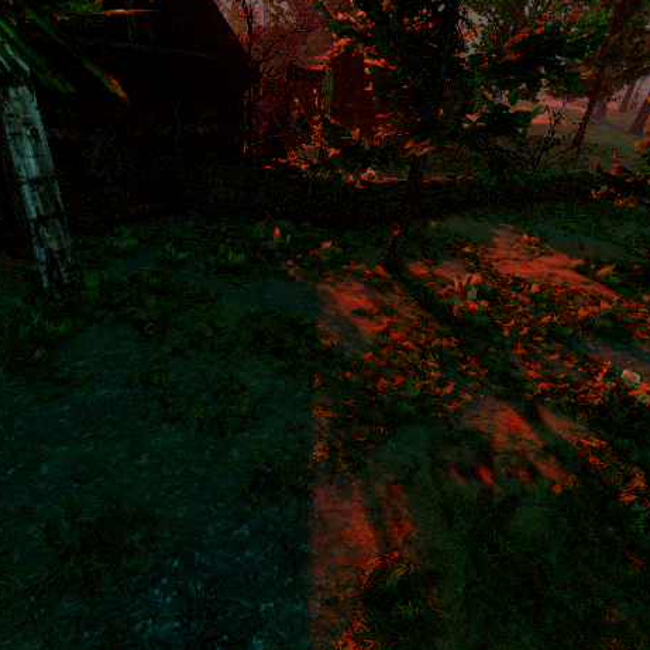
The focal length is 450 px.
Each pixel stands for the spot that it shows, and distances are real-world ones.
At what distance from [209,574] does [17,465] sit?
220 cm

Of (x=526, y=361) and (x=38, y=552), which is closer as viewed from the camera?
(x=38, y=552)

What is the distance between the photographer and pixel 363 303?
27.0 ft

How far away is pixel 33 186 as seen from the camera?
6.08m

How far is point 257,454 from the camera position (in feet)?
15.6

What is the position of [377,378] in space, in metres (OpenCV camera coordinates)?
(0.72, 0.75, 6.33)

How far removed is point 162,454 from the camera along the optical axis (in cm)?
454

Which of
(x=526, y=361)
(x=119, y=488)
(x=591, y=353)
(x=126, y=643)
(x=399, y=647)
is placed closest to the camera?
(x=126, y=643)

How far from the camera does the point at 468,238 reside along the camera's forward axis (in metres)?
12.4

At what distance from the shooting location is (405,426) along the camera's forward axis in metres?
5.46

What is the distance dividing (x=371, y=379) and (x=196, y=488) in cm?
290

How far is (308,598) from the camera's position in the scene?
365 centimetres

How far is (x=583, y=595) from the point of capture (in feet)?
13.9

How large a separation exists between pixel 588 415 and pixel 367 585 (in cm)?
441

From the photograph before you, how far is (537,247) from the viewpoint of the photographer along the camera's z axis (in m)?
12.6

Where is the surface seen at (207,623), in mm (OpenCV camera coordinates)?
(-879, 2239, 3338)

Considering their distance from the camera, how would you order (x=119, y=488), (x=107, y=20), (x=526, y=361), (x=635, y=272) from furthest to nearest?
1. (x=635, y=272)
2. (x=107, y=20)
3. (x=526, y=361)
4. (x=119, y=488)

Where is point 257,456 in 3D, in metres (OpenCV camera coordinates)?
(-0.72, 1.39, 4.76)

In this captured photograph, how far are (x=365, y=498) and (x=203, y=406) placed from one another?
2.11 m

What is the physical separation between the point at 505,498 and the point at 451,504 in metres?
0.74

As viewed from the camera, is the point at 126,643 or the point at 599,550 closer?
the point at 126,643

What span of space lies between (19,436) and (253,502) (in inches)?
101

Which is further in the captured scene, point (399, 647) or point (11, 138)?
point (11, 138)
